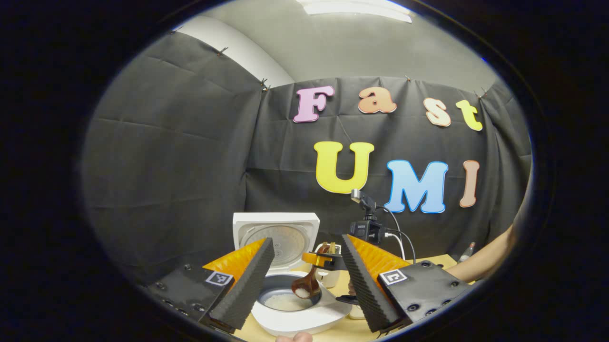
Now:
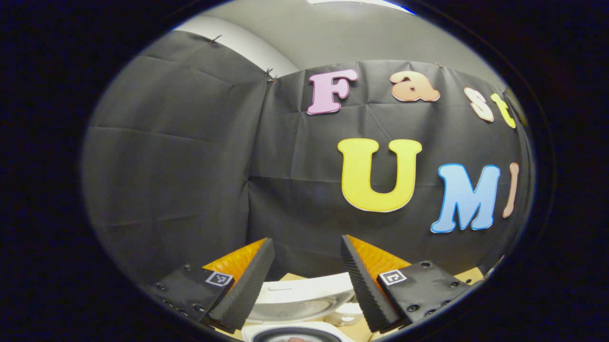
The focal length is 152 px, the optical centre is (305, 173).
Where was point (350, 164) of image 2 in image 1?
[322, 159]
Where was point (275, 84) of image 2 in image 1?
[269, 94]
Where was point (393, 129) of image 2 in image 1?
[354, 135]
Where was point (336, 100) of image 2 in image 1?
[315, 112]
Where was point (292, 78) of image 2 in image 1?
[283, 89]
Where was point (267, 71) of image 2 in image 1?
[262, 81]
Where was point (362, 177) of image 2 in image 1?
[330, 169]
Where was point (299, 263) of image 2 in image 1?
hidden
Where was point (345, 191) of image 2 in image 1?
[318, 178]
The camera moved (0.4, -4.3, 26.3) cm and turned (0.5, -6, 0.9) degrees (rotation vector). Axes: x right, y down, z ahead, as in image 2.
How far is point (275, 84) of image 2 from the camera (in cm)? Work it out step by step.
In image 1: (269, 94)
Lens distortion: too large to triangulate
Estimated depth ≈ 91.0 cm
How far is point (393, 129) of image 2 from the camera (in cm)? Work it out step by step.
In image 1: (354, 135)
Lens distortion: too large to triangulate
Estimated depth ≈ 54.9 cm
